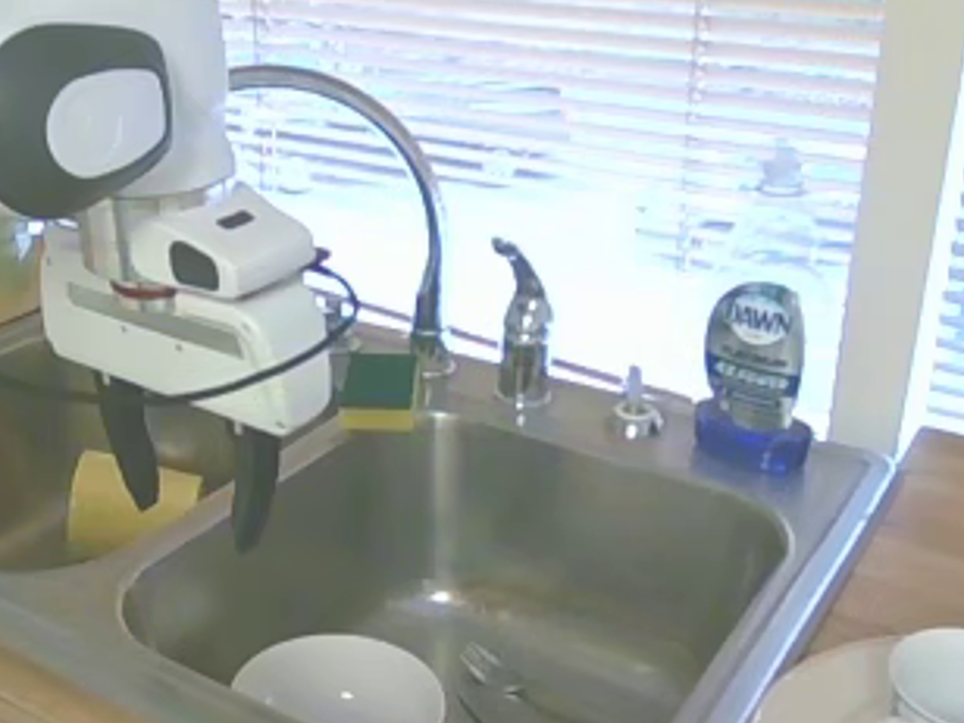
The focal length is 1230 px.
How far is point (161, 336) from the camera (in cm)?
67.6
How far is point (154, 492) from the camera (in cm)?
77.2
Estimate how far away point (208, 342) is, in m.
0.656
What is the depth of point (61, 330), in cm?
73.6
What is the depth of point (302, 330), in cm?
63.3
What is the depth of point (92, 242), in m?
0.640
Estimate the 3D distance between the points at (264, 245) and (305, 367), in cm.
6.6
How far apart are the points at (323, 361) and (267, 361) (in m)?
0.039
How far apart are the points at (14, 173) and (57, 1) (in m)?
0.084
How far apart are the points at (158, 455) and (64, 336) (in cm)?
9.4
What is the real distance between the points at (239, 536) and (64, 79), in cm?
29.4
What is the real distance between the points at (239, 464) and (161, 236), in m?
0.141
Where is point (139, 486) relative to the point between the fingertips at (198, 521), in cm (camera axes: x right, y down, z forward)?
-3.8, -2.0, 0.8
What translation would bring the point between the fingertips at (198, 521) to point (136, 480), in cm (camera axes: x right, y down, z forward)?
-4.0, -2.4, 0.7
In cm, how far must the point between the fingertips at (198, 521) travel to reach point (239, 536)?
5.0
